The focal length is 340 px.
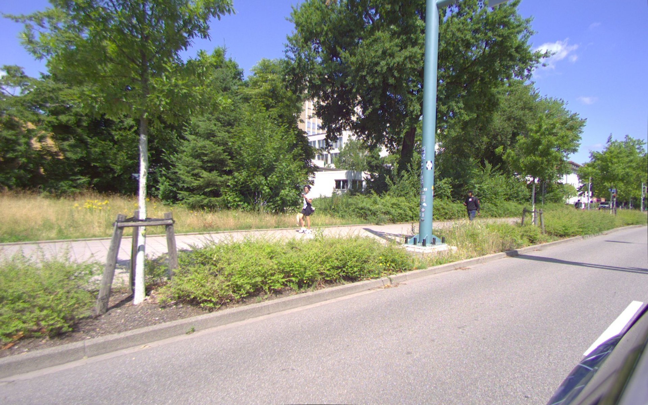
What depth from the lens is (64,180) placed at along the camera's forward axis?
57.9ft

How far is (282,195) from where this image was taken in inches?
567

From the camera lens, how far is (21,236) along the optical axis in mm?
8038

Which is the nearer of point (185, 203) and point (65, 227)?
point (65, 227)

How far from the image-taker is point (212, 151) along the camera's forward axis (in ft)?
49.5

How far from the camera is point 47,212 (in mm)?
9714

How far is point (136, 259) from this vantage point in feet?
22.0

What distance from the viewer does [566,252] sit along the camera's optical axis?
987 cm

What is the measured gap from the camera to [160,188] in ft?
59.4

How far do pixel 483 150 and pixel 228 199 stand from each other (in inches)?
935

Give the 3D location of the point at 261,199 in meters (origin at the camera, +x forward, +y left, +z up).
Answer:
(15.78, 2.73, -0.02)

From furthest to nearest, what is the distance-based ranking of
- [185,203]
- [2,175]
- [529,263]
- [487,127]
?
1. [487,127]
2. [2,175]
3. [185,203]
4. [529,263]

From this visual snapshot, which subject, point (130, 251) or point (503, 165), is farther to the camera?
point (503, 165)

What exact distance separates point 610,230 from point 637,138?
2265 inches

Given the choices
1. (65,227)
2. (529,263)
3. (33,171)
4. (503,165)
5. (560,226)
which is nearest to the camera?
(529,263)

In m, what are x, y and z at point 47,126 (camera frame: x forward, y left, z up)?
(17.86, 14.53, 3.73)

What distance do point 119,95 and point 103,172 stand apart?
59.8ft

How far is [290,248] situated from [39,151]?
19.1 m

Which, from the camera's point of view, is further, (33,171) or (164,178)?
(33,171)

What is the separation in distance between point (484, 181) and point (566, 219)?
8.86m

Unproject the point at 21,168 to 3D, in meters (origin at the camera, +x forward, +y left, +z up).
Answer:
(17.32, 15.41, 1.48)

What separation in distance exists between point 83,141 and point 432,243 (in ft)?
64.9

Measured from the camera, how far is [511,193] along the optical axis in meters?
27.2
